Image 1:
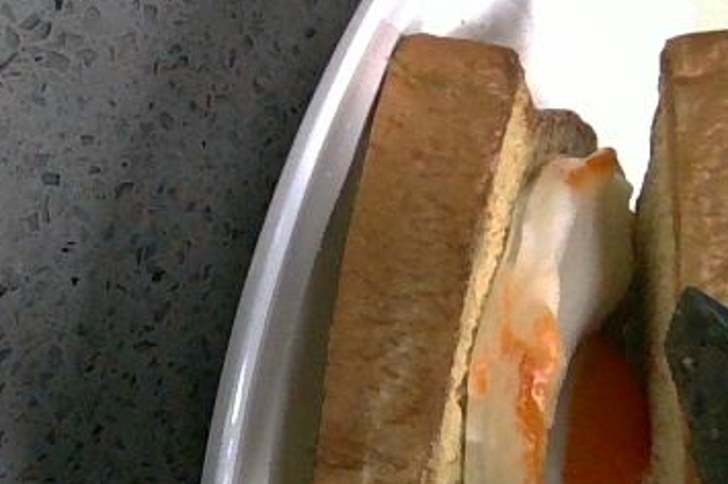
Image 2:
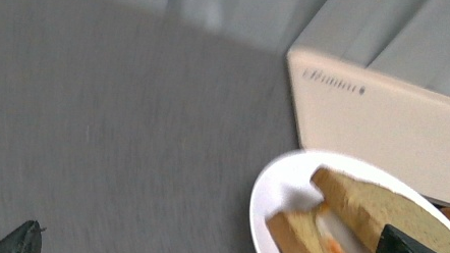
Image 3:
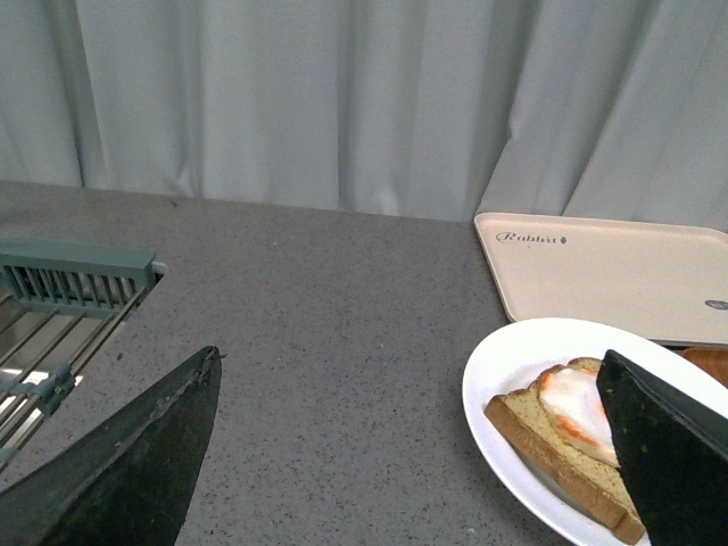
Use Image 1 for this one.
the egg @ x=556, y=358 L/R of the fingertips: right
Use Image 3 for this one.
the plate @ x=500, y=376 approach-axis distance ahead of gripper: 21.3 centimetres
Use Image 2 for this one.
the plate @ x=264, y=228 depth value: 33.3 centimetres
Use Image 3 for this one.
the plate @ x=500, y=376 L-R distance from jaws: 10.6 centimetres to the right
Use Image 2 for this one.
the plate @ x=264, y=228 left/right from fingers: 6.8 centimetres to the right
